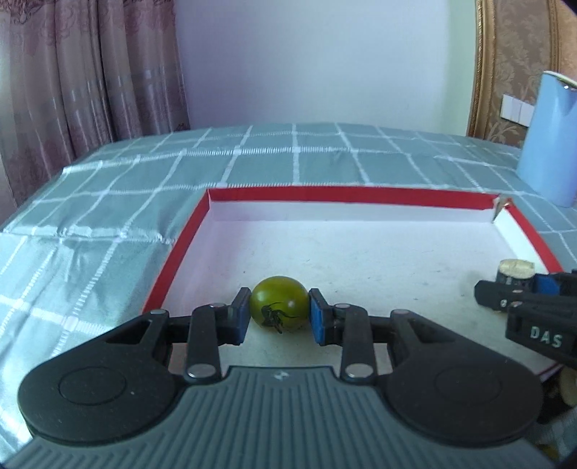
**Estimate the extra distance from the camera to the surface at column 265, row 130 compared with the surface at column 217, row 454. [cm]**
46.7 centimetres farther.

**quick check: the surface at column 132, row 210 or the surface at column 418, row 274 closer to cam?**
The surface at column 418, row 274 is closer.

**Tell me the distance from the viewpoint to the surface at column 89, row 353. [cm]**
It's 5.6 centimetres away.

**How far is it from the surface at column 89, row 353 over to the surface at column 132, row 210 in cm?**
Straight line: 25.8 centimetres.

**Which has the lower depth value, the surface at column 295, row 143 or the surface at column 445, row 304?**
The surface at column 445, row 304, by the look of it.

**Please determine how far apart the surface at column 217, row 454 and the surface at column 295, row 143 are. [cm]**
Approximately 43.1 centimetres.

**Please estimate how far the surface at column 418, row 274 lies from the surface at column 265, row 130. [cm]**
The distance is about 41.1 centimetres.

